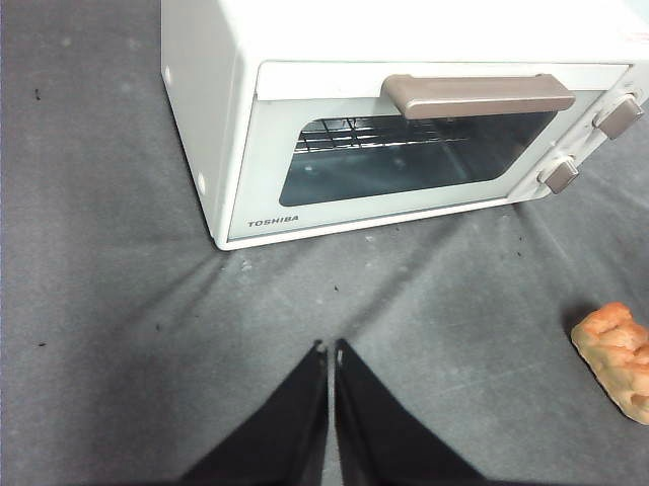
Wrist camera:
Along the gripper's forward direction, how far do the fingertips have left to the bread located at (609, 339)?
About 9.4 inches.
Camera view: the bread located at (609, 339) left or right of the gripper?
Right.
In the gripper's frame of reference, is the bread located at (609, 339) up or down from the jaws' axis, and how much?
Down by 6.0 inches.
